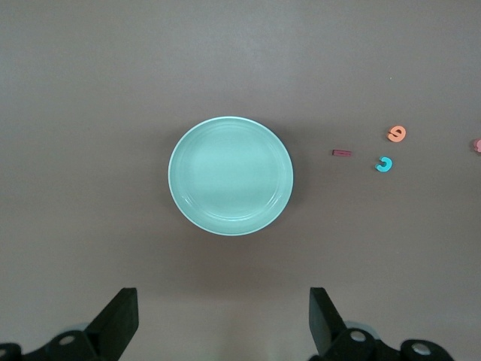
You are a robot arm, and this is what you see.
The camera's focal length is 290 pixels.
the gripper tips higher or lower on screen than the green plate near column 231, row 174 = lower
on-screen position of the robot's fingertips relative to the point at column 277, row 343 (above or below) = above
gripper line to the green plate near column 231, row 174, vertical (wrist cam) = 4.9 centimetres up
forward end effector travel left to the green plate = 32.0 centimetres
